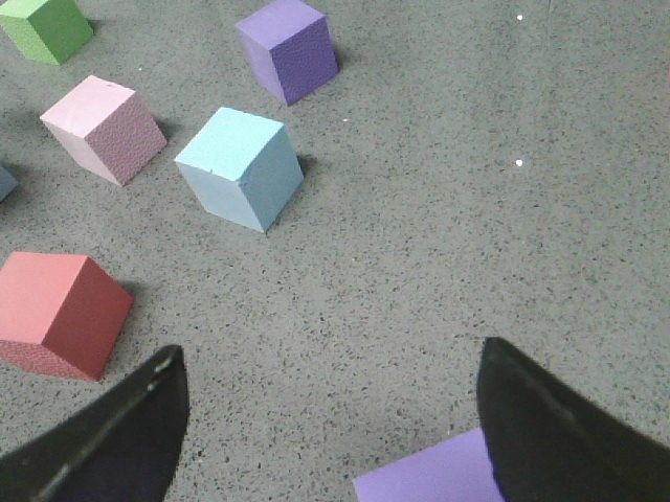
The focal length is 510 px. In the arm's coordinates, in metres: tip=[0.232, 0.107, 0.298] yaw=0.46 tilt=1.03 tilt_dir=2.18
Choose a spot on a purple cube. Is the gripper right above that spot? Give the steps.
Purple cube: pixel (285, 37)
Where the gripper would land: (418, 498)
Gap right in the picture ≈ -0.071 m
Gap up in the picture ≈ 0.350 m
Picture right, in the arm's axes = (cos(yaw), sin(yaw)) = (cos(0.46), sin(0.46)) = (0.896, 0.444)
Picture up, in the arm's axes = (-sin(yaw), cos(yaw)) = (-0.444, 0.896)
Move = gap right × picture right + gap up × picture up = -0.071 × (0.896, 0.444) + 0.350 × (-0.444, 0.896) = (-0.219, 0.282) m
Target = tip + move = (0.232, 0.107) + (-0.219, 0.282) = (0.013, 0.389) m
Length of the move = √((-0.219)² + 0.282²) = 0.357 m
Lined up (within 0.02 m)? 0.357 ≥ 0.02, so no
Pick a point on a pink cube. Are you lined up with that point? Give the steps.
Pink cube: pixel (103, 124)
Where the gripper would land: (418, 498)
Gap right in the picture ≈ -0.218 m
Gap up in the picture ≈ 0.279 m
Picture right, in the arm's axes = (cos(yaw), sin(yaw)) = (cos(0.46), sin(0.46)) = (0.896, 0.444)
Picture up, in the arm's axes = (-sin(yaw), cos(yaw)) = (-0.444, 0.896)
Move = gap right × picture right + gap up × picture up = -0.218 × (0.896, 0.444) + 0.279 × (-0.444, 0.896) = (-0.319, 0.153) m
Target = tip + move = (0.232, 0.107) + (-0.319, 0.153) = (-0.087, 0.260) m
Length of the move = √((-0.319)² + 0.153²) = 0.354 m
Lined up (within 0.02 m)? 0.354 ≥ 0.02, so no
